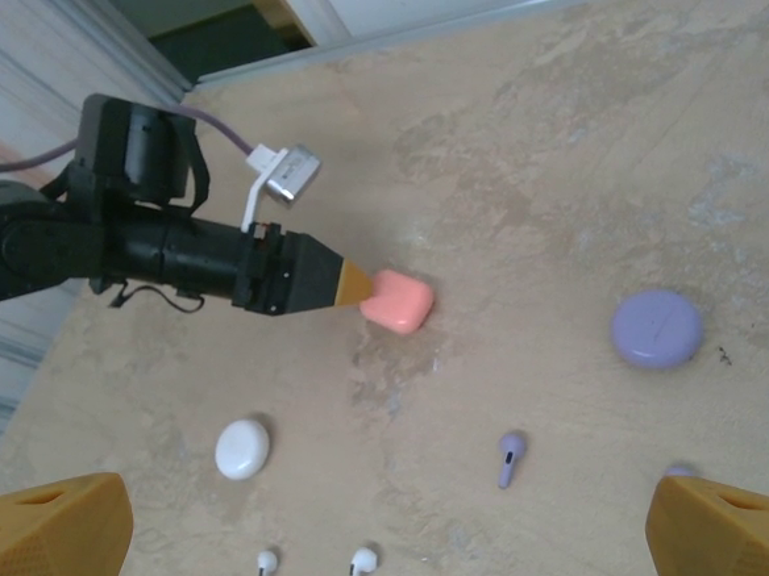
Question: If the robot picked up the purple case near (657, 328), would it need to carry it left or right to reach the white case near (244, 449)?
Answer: Left

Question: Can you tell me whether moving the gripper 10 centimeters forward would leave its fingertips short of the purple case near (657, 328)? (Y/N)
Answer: Y

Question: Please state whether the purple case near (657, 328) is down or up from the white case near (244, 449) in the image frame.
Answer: Up

